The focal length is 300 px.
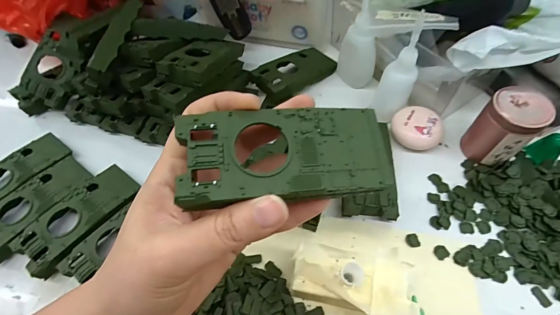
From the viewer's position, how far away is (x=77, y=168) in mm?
303

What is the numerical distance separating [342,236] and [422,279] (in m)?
0.069

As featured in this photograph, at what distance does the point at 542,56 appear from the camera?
0.254 metres

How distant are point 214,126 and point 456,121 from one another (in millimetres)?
286

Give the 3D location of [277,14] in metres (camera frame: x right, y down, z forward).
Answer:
(-0.003, -0.174, 0.368)

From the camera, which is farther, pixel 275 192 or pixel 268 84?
pixel 268 84

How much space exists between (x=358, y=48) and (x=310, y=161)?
22.0 centimetres

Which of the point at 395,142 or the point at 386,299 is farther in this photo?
the point at 395,142

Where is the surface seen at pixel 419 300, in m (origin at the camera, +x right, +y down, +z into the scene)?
(0.104, 0.107, 0.228)

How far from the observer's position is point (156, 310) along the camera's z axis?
145mm

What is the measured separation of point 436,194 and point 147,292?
0.252m

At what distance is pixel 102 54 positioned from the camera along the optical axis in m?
0.284

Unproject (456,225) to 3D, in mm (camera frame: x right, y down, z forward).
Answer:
(153, 59, 265)

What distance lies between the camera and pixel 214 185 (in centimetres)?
13.8

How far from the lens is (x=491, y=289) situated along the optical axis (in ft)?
0.779

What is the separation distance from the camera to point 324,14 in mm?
364

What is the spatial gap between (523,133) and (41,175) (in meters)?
0.438

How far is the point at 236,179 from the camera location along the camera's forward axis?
0.457 feet

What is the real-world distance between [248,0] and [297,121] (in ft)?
0.890

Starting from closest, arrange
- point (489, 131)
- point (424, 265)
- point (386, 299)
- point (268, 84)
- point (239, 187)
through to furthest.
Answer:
1. point (239, 187)
2. point (386, 299)
3. point (424, 265)
4. point (489, 131)
5. point (268, 84)

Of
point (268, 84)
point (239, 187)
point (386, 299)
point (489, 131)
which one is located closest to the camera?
point (239, 187)

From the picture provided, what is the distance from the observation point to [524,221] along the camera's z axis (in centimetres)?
25.8

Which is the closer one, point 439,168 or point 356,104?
point 439,168
